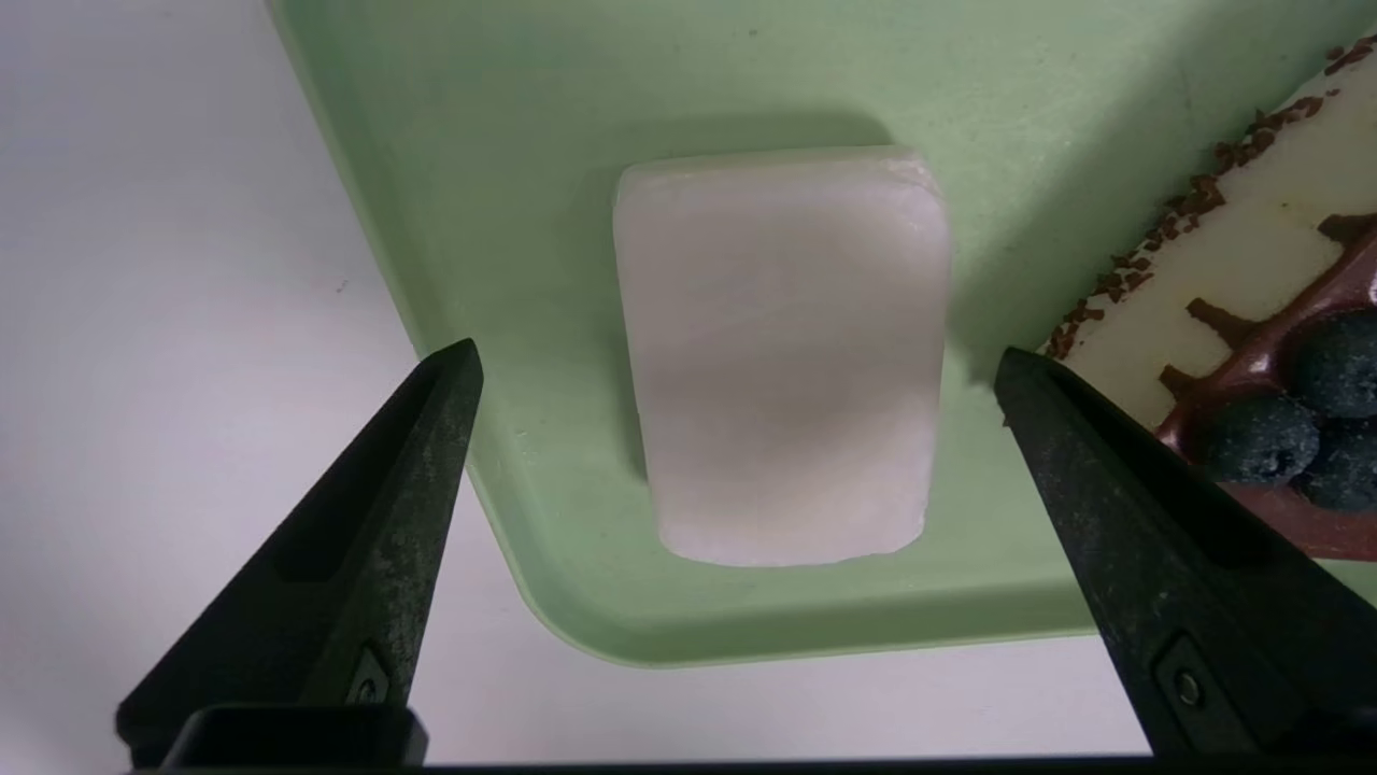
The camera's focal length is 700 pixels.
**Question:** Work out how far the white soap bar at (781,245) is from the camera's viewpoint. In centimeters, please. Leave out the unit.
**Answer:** 11.9

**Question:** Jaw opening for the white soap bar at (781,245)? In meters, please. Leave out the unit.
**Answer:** 0.057

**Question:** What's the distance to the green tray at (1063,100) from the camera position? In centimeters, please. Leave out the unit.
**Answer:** 12.8

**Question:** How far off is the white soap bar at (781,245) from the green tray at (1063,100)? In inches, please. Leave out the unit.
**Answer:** 2.4

